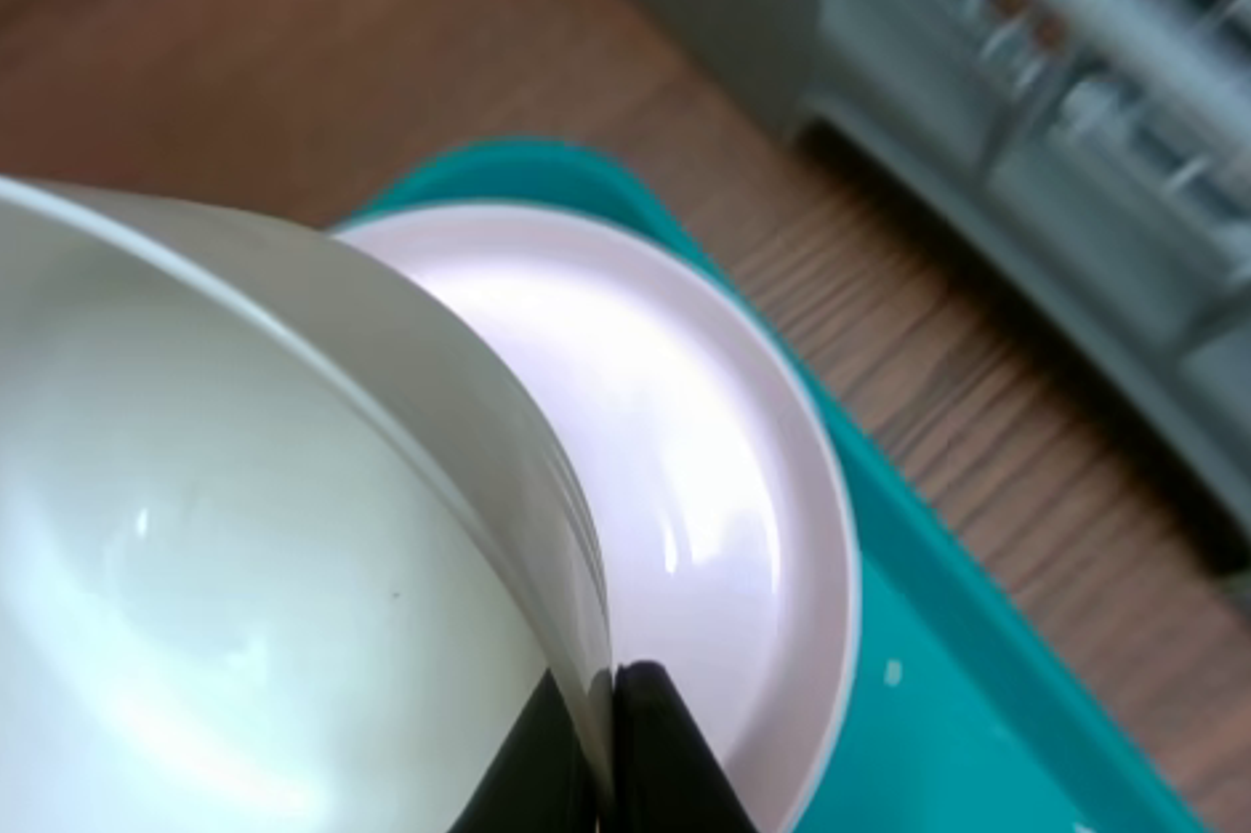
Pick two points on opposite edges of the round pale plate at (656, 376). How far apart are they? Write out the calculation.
Physical size ≈ 14.5 cm
Opposite edges: (505, 207), (840, 725)
Size in the image = sqrt((840 - 505)^2 + (725 - 207)^2) = 617 px
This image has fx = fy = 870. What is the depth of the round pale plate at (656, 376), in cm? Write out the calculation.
Distance from the camera = focal length * physical size / size in the image = 870 * 14.5 / 617 = 20.4 cm
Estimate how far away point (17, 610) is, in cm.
11.5
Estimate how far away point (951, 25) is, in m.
0.172
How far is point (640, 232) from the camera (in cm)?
23.2
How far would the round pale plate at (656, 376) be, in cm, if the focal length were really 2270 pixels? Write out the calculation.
Distance from the camera = focal length * physical size / size in the image = 2270 * 14.5 / 617 = 53.3 cm
